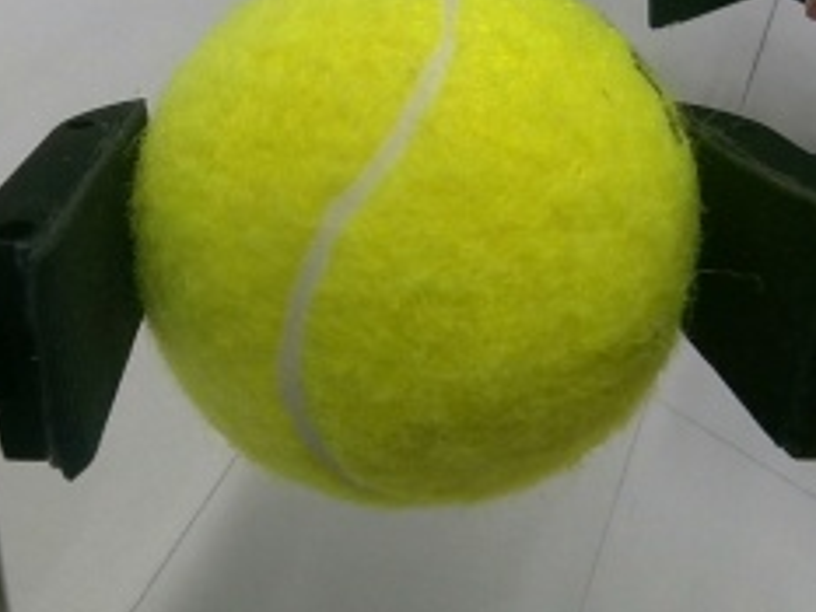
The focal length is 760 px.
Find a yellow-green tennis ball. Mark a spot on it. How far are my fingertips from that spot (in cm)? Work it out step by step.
Where the fingertips would meet: at (386, 187), depth ≈ 10.8 cm
Yellow-green tennis ball: at (418, 218), depth ≈ 7.4 cm
Forward = object depth - fingertip depth = 7.4 - 10.8 = -3.4 cm
Right of the fingertips ≈ 0.2 cm
Down from the fingertips ≈ 0.4 cm
Distance = √(forward² + right² + down²) = √((-3.4)² + 0.2² + 0.4²) = 3.4 cm
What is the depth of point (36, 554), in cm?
16.6
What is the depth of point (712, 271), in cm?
9.3
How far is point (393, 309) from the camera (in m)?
0.075
